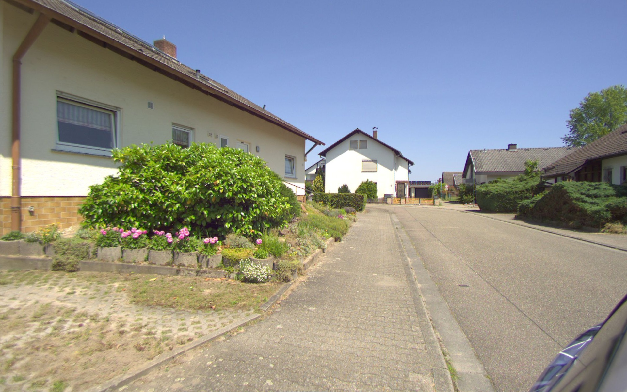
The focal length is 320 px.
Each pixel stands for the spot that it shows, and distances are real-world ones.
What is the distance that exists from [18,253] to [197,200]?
2.77m

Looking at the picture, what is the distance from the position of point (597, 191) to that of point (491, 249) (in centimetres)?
932

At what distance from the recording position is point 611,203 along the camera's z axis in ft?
39.7

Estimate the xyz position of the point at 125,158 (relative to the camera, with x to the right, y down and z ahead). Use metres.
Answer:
(-3.43, -0.60, 6.03)

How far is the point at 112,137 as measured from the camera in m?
7.59

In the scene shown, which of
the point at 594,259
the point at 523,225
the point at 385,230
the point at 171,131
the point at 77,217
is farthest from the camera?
the point at 523,225

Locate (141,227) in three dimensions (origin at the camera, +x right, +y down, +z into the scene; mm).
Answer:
(-2871, 587, 5543)

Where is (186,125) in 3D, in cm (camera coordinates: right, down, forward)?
(-368, -192, 973)

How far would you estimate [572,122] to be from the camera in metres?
57.8

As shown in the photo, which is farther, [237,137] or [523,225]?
[523,225]

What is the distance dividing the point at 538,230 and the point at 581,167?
885 cm

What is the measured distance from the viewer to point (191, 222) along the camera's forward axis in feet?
18.6

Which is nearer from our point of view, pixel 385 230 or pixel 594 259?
pixel 594 259

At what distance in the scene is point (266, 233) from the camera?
551 cm

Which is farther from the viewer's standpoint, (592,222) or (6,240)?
(592,222)

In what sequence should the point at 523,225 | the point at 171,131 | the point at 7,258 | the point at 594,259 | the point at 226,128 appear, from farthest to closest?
1. the point at 523,225
2. the point at 226,128
3. the point at 171,131
4. the point at 594,259
5. the point at 7,258

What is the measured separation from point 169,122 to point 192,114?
3.40 ft

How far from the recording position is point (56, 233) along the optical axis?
6.06 meters

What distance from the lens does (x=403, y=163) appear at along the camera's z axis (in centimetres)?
4592

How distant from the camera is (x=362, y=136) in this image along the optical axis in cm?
4274

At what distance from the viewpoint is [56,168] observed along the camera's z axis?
639 cm

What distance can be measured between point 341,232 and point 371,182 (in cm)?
3051

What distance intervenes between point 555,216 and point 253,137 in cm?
1476
